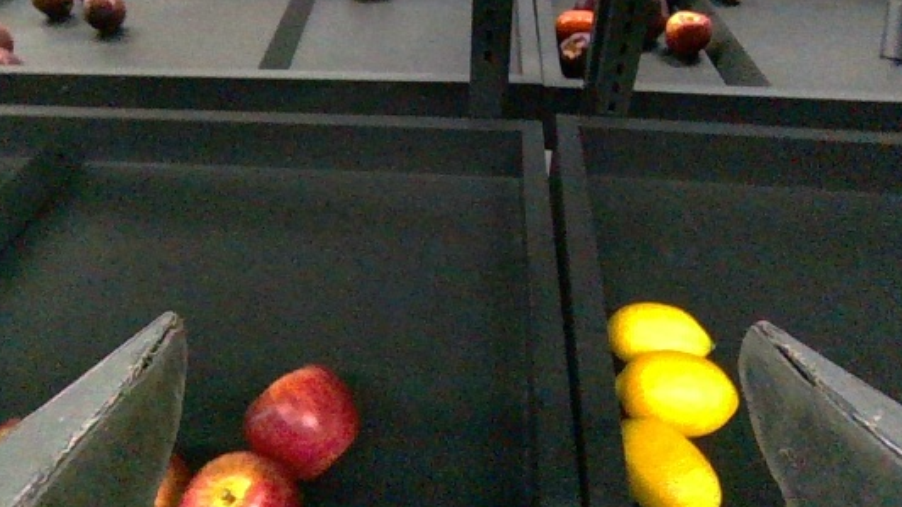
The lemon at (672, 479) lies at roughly 46 centimeters from the camera.
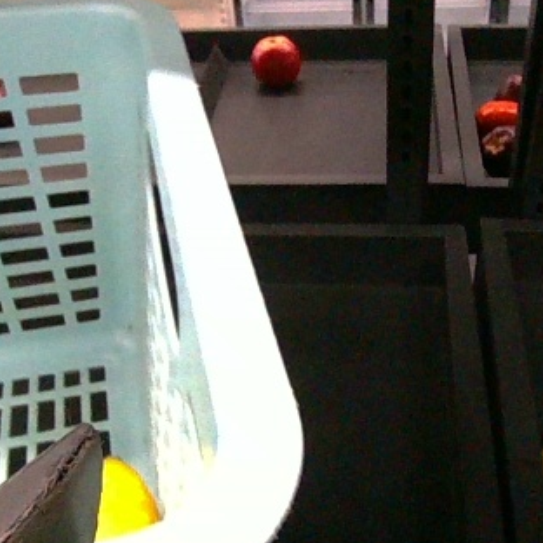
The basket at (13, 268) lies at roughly 36 centimeters from the camera.
